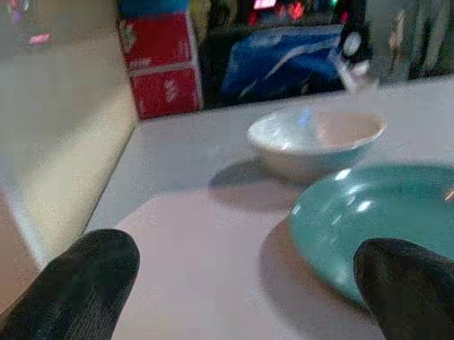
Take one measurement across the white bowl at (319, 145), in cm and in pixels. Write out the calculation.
Physical span ≈ 13.3 cm
Endpoints: (248, 138), (365, 151)
Span in pixels = √((365 - 248)² + (151 - 138)²) = 118 px
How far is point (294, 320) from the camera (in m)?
0.262
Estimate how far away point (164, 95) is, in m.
0.835
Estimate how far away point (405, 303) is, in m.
0.081
